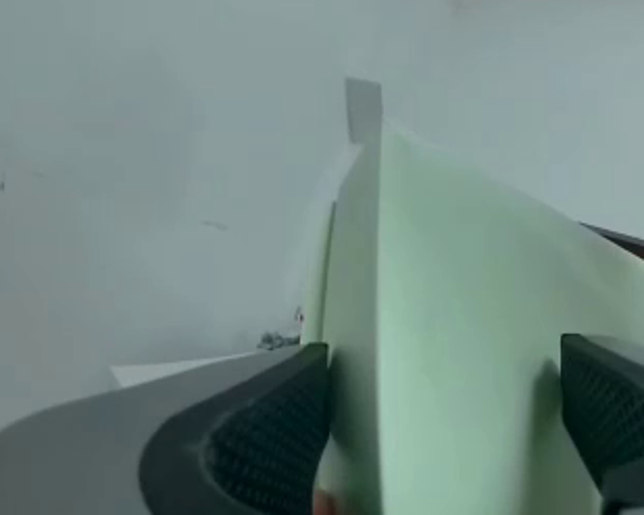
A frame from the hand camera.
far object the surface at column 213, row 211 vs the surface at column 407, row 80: surface at column 407, row 80
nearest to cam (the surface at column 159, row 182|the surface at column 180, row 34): surface at column 180, row 34
